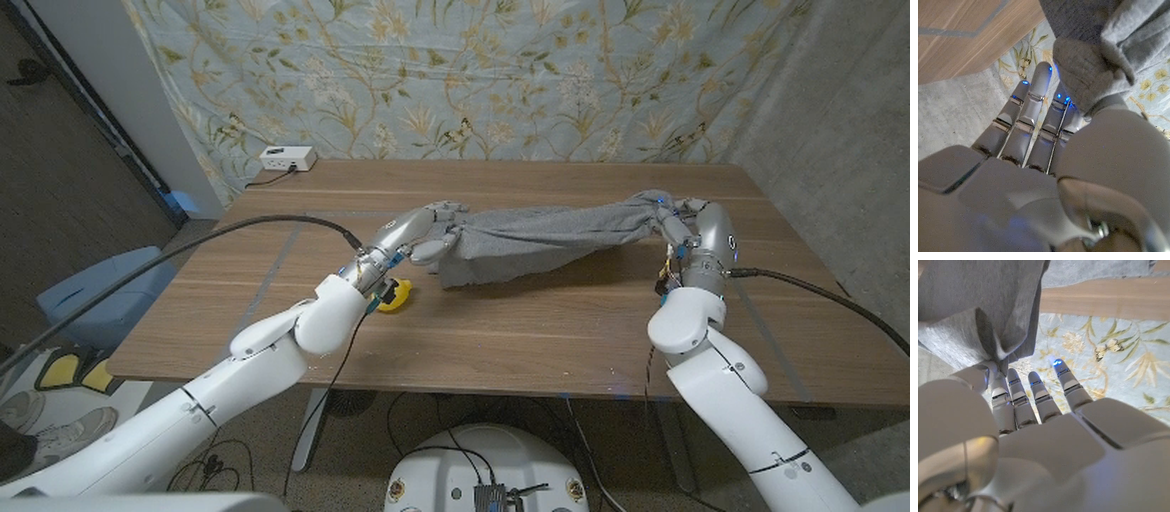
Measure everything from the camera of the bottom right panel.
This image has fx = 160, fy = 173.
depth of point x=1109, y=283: 35.5 centimeters
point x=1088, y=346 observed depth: 60.8 centimeters
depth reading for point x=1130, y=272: 28.7 centimeters
